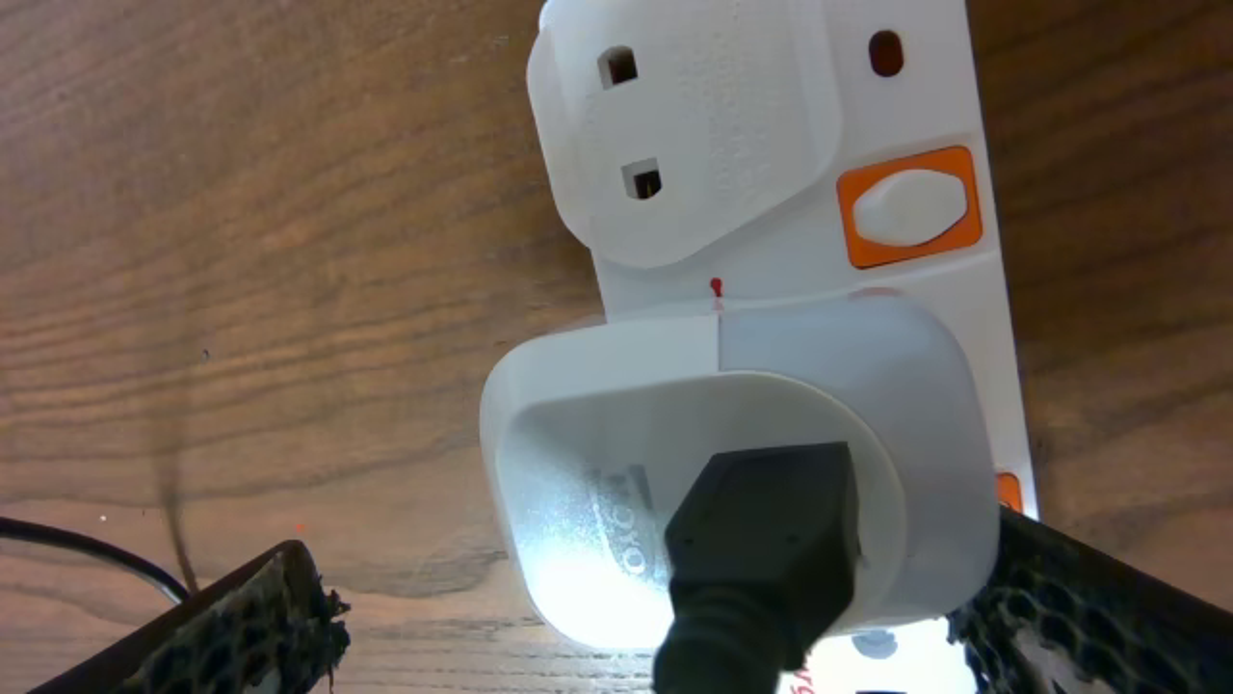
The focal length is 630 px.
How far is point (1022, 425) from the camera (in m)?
0.103
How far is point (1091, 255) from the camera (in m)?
0.113
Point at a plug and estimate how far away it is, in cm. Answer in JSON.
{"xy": [773, 425], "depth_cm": 7.5}
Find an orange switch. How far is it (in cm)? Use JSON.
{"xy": [908, 209], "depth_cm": 9.6}
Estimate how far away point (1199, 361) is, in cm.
11.1
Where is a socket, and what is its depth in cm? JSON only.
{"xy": [933, 97], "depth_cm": 9.4}
